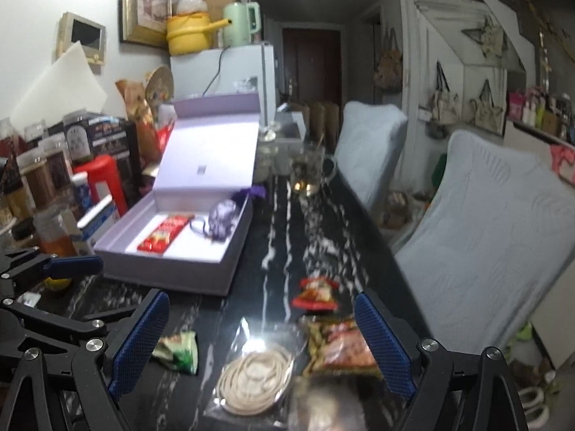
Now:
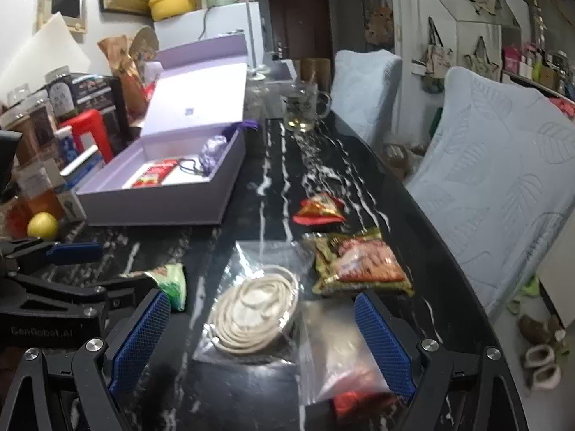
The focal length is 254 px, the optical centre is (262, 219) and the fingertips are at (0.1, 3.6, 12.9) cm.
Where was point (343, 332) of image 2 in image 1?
[323, 406]
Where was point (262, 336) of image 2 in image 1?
[261, 404]
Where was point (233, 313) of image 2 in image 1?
[237, 381]
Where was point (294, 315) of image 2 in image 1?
[287, 390]
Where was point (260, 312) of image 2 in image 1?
[260, 384]
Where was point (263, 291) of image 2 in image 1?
[263, 365]
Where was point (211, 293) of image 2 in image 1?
[219, 361]
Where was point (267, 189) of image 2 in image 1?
[271, 262]
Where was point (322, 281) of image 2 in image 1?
[312, 364]
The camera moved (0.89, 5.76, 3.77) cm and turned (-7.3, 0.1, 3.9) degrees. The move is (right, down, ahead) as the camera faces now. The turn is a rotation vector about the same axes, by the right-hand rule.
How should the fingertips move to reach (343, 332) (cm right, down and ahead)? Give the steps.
Match in image 1: (323, 406)
Lens distortion: too large to triangulate
Depth ≈ 14.3 cm
Right of the camera ≈ 5.1 cm
Down from the camera ≈ 7.1 cm
From the fingertips = (right, down, depth) - fingertips = (5.1, 7.1, 14.3) - (0.1, 3.6, 12.9) = (5.0, 3.5, 1.4) cm
Is that point where the fingertips would close? no
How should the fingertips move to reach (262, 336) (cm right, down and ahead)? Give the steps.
Match in image 1: (261, 404)
Lens distortion: too large to triangulate
Depth ≈ 16.3 cm
Right of the camera ≈ 0.0 cm
Down from the camera ≈ 8.2 cm
From the fingertips = (right, down, depth) - fingertips = (0.0, 8.2, 16.3) - (0.1, 3.6, 12.9) = (-0.1, 4.6, 3.4) cm
Is that point where the fingertips would close? no
